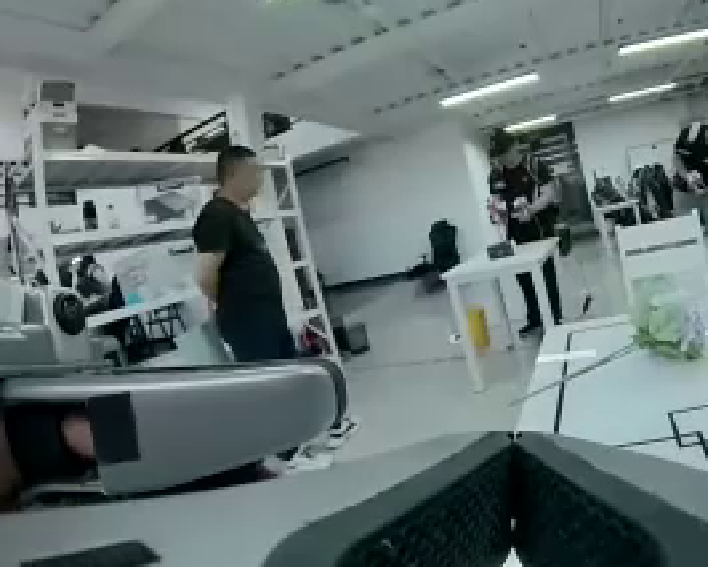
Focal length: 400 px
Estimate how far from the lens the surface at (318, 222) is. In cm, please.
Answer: Estimated at 576.9 cm.
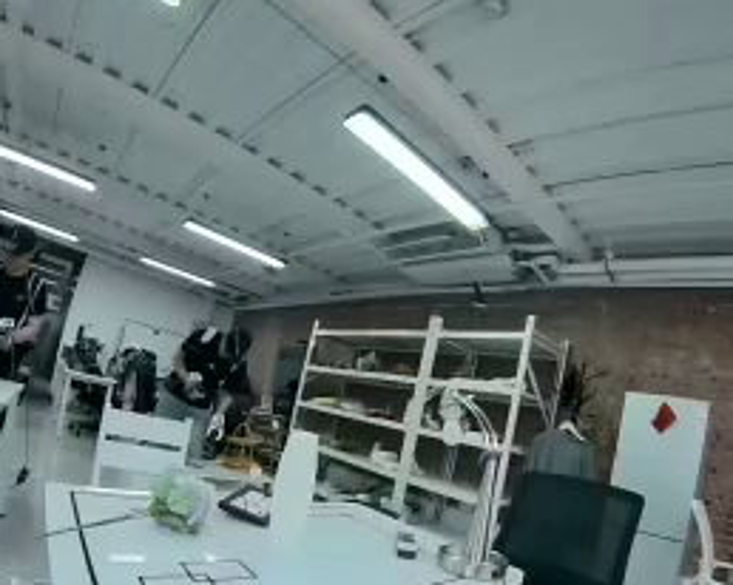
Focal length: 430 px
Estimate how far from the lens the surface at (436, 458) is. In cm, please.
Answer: Estimated at 383.3 cm.
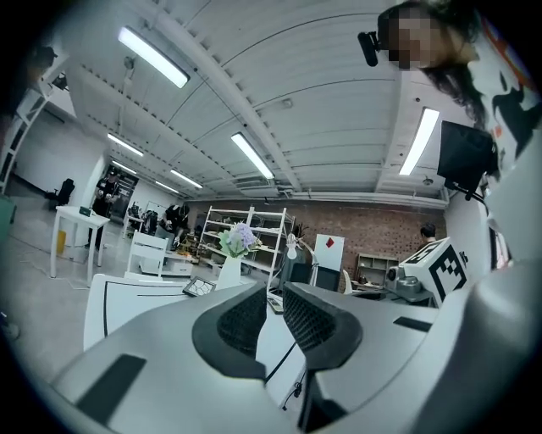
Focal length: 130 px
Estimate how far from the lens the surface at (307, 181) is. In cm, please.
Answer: Estimated at 322.1 cm.
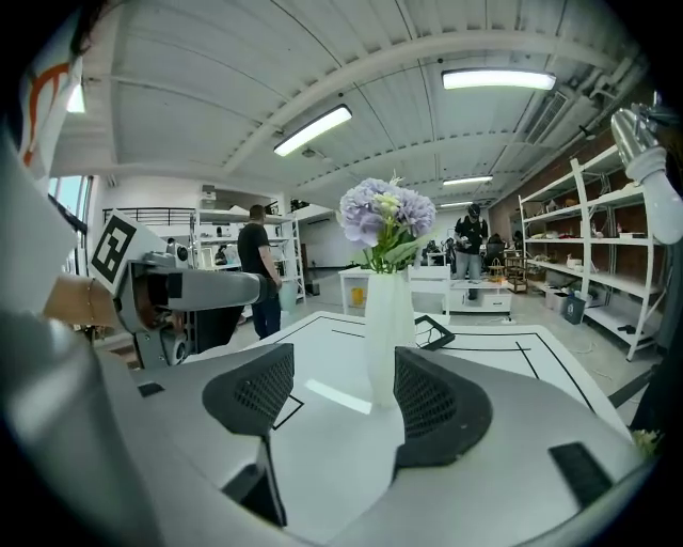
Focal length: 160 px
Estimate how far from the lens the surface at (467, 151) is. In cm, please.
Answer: Estimated at 235.0 cm.
